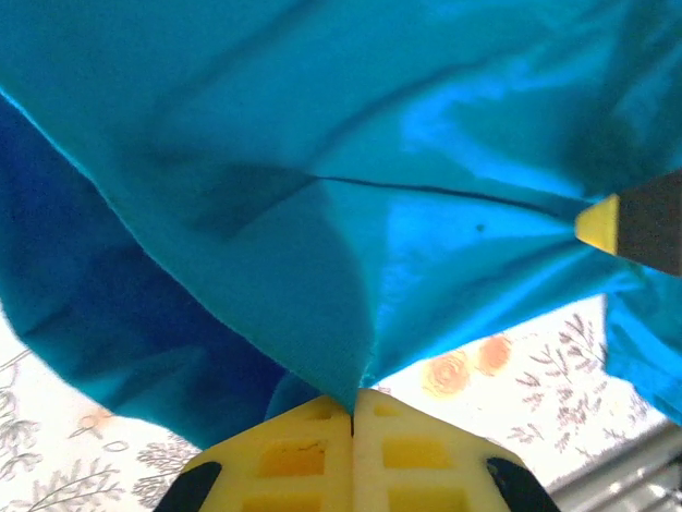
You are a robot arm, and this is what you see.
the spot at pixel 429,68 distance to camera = 24cm.
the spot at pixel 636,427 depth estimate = 35cm.
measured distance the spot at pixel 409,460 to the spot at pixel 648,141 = 34cm.
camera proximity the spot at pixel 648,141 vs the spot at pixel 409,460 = The spot at pixel 409,460.
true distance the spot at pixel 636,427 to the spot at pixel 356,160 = 33cm.
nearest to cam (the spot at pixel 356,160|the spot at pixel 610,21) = The spot at pixel 356,160.
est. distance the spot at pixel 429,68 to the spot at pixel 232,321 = 17cm.
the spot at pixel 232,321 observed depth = 19cm.
